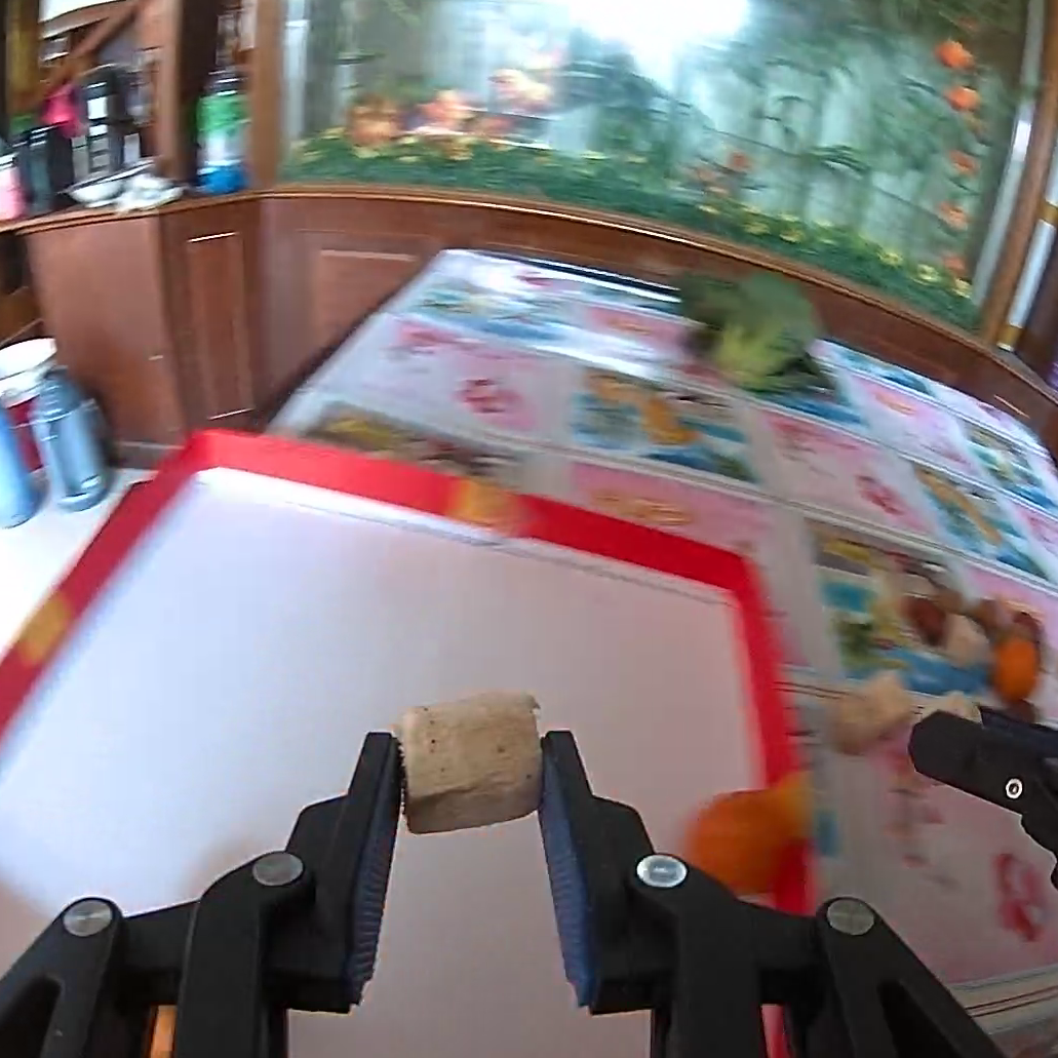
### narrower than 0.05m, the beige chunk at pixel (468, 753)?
Yes

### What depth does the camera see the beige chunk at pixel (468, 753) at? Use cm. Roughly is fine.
Approx. 11cm

